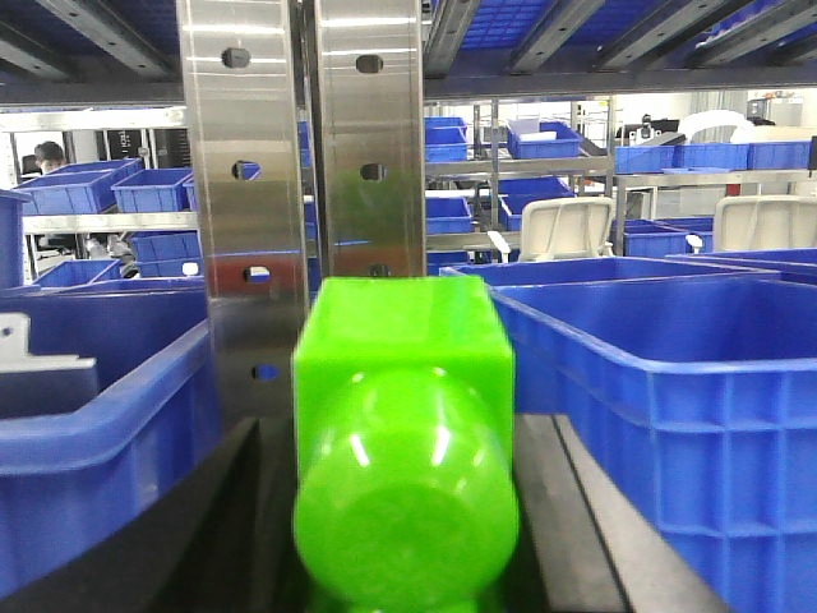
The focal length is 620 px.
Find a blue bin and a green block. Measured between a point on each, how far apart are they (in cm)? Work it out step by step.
Blue bin: pixel (664, 385), depth ≈ 26.9 cm
Green block: pixel (405, 385), depth ≈ 8.9 cm
Offset across the image ≈ 12.0 cm
Depth offset = 26.9 − 8.9 = 18.0 cm
Total distance = √(offset across the image² + depth offset²) = √(12.0² + 18.0²) = 21.6 cm
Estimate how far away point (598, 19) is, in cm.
86.1
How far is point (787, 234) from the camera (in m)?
2.396
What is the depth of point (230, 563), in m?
0.089
